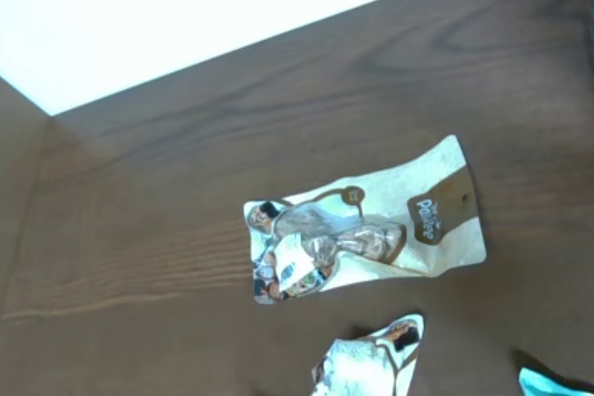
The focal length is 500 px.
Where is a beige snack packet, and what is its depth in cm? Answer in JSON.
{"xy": [386, 224], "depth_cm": 45.0}
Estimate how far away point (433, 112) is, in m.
0.517
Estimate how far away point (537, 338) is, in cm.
39.5
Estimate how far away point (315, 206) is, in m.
0.522
